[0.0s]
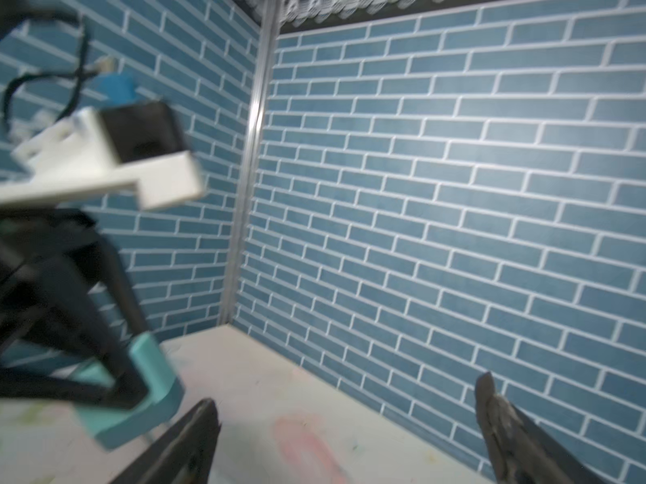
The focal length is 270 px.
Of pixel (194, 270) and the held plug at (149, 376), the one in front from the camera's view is the held plug at (149, 376).
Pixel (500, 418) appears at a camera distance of 7.7 centimeters.
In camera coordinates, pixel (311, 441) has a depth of 49.3 centimeters.
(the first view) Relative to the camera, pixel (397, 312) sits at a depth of 61.2 centimeters.
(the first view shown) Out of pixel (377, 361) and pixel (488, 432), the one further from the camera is pixel (377, 361).
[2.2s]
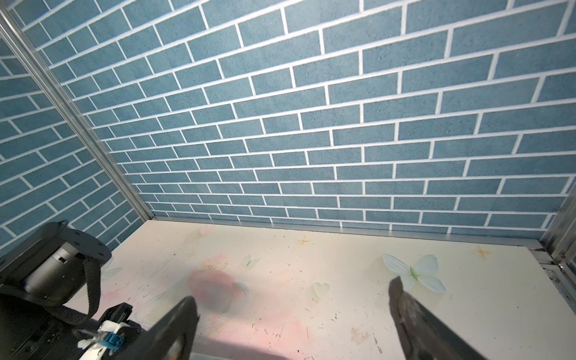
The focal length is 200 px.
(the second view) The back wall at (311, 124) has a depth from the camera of 43.5 centimeters.
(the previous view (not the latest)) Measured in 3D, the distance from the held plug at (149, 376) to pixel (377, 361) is 57.1 centimeters.
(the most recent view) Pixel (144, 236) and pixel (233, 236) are 36.4 centimeters apart.
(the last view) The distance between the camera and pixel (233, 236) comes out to 61.7 centimeters.
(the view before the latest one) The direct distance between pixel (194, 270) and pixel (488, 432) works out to 82.2 centimeters.
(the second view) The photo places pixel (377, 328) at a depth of 35.0 centimeters.
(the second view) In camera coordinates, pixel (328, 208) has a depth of 54.4 centimeters.
